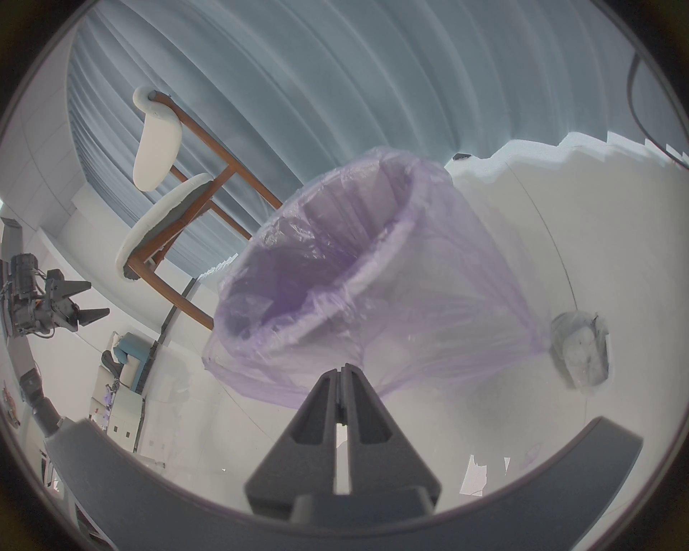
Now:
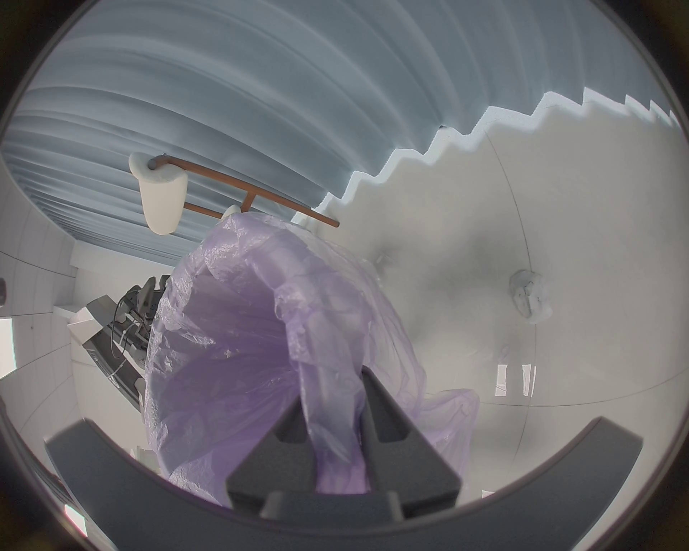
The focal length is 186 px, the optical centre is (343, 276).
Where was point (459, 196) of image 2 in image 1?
[473, 215]
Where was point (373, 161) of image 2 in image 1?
hidden
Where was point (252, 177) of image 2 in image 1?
[247, 166]
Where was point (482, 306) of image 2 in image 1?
[504, 373]
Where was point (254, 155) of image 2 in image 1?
[256, 142]
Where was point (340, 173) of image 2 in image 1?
hidden
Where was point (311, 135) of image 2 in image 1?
[318, 137]
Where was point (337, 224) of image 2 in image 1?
hidden
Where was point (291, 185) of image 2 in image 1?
[283, 189]
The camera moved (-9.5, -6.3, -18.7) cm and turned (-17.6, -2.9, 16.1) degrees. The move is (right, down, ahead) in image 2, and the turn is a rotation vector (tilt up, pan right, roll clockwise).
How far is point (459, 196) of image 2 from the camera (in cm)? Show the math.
Match in image 1: (473, 215)
Lens distortion: too large to triangulate
Estimated depth ≈ 43.2 cm
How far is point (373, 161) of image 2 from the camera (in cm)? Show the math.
Match in image 1: hidden, so can't triangulate
Estimated depth ≈ 60.8 cm
